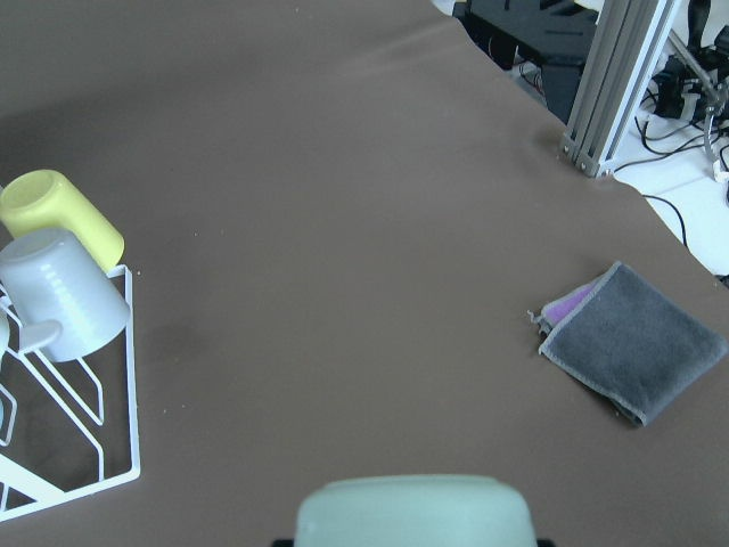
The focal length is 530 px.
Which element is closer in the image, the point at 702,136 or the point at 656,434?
the point at 656,434

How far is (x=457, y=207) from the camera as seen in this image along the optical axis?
605 millimetres

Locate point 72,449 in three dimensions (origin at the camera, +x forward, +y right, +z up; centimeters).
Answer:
(45.4, -25.4, -15.4)

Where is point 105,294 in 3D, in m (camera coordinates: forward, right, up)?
(0.416, -0.206, -0.018)

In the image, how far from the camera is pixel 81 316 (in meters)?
0.396

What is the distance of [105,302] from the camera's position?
414 millimetres

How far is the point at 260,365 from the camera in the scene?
49.6cm

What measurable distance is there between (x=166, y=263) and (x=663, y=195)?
2.174 ft

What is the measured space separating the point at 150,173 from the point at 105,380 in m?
0.290

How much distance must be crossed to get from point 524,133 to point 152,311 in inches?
19.50

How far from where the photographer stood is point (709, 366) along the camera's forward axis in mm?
457

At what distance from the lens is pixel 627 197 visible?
0.593 meters

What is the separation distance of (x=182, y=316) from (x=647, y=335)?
0.446 m

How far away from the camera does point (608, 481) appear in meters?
0.414

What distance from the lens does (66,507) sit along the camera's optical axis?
0.426 m

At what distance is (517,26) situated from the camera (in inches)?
31.52

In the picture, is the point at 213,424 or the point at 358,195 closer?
the point at 213,424

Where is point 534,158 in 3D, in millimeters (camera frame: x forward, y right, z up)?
(647, 207, 139)

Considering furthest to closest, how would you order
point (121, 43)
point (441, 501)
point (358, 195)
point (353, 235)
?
point (121, 43) > point (358, 195) > point (353, 235) > point (441, 501)

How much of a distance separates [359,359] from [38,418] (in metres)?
0.295

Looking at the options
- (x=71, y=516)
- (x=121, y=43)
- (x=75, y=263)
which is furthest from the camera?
(x=121, y=43)

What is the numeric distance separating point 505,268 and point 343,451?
0.249 metres

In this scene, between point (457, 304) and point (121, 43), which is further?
point (121, 43)
